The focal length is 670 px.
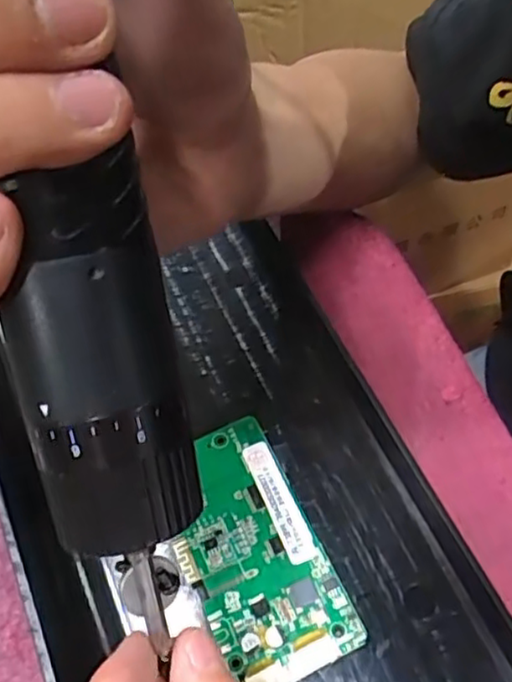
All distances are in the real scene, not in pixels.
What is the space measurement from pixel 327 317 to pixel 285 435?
63 millimetres

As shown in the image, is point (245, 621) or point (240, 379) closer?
point (245, 621)

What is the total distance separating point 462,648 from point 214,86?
0.643ft

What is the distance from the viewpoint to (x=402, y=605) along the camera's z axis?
0.235 m

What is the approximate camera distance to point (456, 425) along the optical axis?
27.2 cm

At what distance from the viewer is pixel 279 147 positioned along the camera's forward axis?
22.6cm

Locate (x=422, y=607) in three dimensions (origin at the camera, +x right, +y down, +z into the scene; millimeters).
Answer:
(59, 95, 233)

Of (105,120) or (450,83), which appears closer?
(105,120)

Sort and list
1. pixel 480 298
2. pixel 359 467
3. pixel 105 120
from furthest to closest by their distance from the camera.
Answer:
pixel 480 298 → pixel 359 467 → pixel 105 120

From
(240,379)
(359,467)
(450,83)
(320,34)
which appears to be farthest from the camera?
(320,34)

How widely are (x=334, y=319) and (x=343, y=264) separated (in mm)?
32

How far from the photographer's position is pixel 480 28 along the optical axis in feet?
1.026

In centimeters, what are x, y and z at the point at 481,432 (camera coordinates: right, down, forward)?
(9.2, 3.8, 26.9)

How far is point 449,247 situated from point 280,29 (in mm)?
416

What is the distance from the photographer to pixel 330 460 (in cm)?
26.4

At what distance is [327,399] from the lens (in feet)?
0.918

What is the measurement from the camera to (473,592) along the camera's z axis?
0.234m

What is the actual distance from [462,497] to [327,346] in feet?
0.280

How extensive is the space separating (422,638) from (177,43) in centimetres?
20.1

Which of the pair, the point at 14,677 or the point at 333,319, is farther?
the point at 333,319

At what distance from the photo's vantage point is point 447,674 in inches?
8.74

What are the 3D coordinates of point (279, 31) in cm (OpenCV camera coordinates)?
(1.7, -22.6, 49.5)

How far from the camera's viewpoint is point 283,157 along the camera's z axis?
0.231 meters
